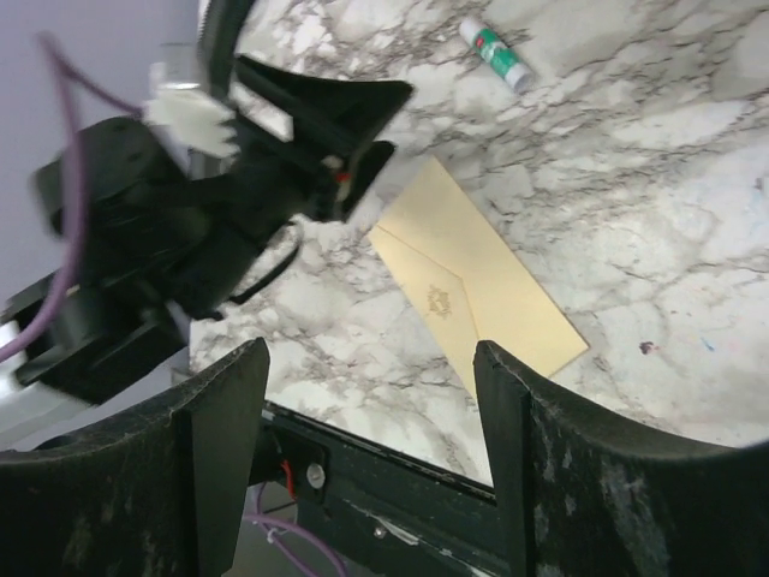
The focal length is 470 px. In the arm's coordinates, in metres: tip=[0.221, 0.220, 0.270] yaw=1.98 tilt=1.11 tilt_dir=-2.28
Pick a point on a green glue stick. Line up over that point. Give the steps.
Green glue stick: pixel (489, 47)
Spot straight below the gripper: (618, 332)
Error right in the picture ~ -0.080 m
Error up in the picture ~ 0.235 m
Picture right, in the arm's axes = (cos(yaw), sin(yaw)) = (cos(1.98), sin(1.98)) = (-0.398, 0.917)
Picture up, in the arm's axes = (-sin(yaw), cos(yaw)) = (-0.917, -0.398)
Move = error right * picture right + error up * picture up = -0.080 * (-0.398, 0.917) + 0.235 * (-0.917, -0.398) = (-0.184, -0.167) m
Target = tip + move = (0.221, 0.220) + (-0.184, -0.167) = (0.037, 0.053) m
Length of the move = sqrt((-0.184)**2 + (-0.167)**2) = 0.248 m
Already lined up (within 0.02 m)? 0.248 >= 0.02, so no
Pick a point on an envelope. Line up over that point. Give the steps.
Envelope: pixel (469, 287)
Spot straight below the gripper: (618, 332)
Error right in the picture ~ -0.121 m
Error up in the picture ~ 0.040 m
Picture right, in the arm's axes = (cos(yaw), sin(yaw)) = (cos(1.98), sin(1.98)) = (-0.398, 0.917)
Picture up, in the arm's axes = (-sin(yaw), cos(yaw)) = (-0.917, -0.398)
Move = error right * picture right + error up * picture up = -0.121 * (-0.398, 0.917) + 0.040 * (-0.917, -0.398) = (0.011, -0.127) m
Target = tip + move = (0.221, 0.220) + (0.011, -0.127) = (0.232, 0.093) m
Length of the move = sqrt(0.011**2 + (-0.127)**2) = 0.127 m
Already lined up (within 0.02 m)? 0.127 >= 0.02, so no
